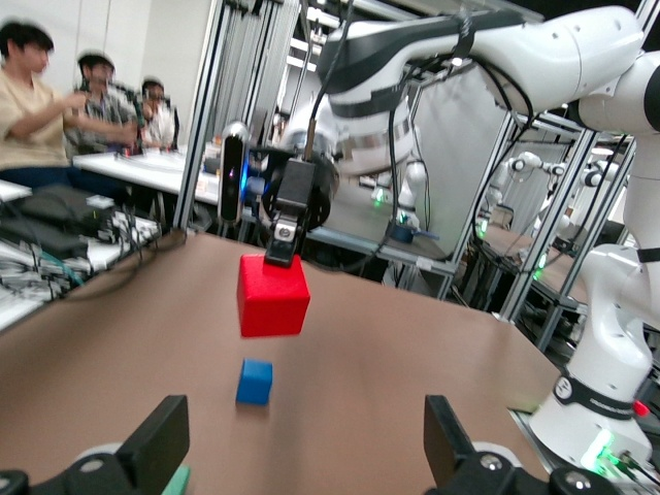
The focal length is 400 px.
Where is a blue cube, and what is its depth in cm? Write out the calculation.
Pixel: (254, 381)
Edge pixels: (251, 404), (259, 360)
Size in pixels = √((259 - 251)² + (404 - 360)²) = 45 px
True size ≈ 7.0 cm
Depth = focal length · true size / size in pixels = 400 · 7.0 / 45 = 62.2 cm
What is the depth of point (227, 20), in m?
1.26
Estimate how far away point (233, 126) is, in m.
0.46
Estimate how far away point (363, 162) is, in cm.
53.4
